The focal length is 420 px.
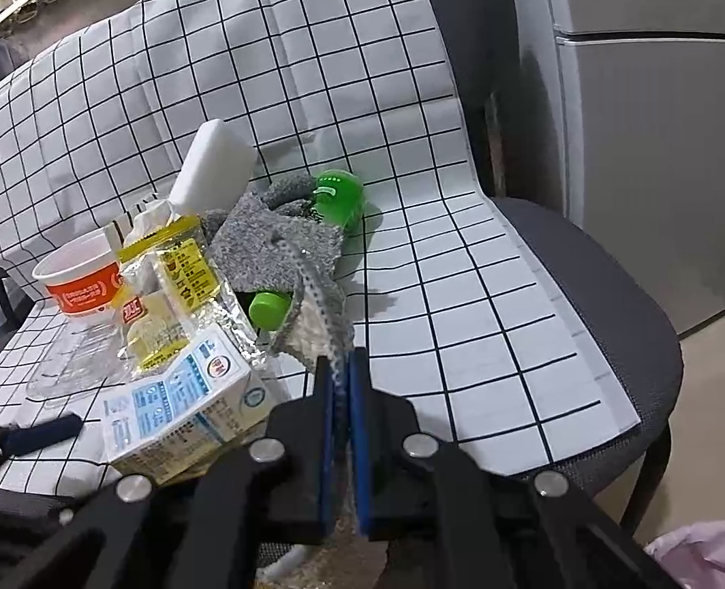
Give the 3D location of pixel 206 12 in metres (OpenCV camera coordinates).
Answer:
(-0.174, -0.319, 0.375)

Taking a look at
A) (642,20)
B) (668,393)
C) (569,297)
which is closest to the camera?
(668,393)

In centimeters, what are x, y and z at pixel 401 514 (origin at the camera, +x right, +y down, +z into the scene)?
(0.8, 4.0, 6.8)

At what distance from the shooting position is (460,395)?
0.24m

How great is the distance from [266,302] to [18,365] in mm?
397

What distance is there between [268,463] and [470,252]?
0.32 meters

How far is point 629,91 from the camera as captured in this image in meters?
0.40

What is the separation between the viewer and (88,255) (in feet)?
1.40

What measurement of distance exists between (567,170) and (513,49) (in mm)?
194

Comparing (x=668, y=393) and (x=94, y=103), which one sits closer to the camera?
(x=668, y=393)

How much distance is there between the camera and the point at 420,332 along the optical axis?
0.976ft

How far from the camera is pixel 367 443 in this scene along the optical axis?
8.4cm

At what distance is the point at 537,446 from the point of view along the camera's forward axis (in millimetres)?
201

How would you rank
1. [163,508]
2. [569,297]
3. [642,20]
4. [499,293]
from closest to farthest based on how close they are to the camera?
[163,508], [569,297], [499,293], [642,20]

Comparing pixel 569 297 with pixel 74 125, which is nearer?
pixel 569 297

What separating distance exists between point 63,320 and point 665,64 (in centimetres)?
88.5

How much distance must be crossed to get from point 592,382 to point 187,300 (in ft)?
0.95

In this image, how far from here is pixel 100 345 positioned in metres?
0.37

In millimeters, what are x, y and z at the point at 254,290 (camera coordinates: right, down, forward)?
(-82, -3, 313)

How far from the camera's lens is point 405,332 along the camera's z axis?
0.993 feet

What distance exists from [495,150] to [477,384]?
452 mm

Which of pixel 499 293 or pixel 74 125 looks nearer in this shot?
pixel 499 293

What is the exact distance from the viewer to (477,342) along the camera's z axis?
0.28m
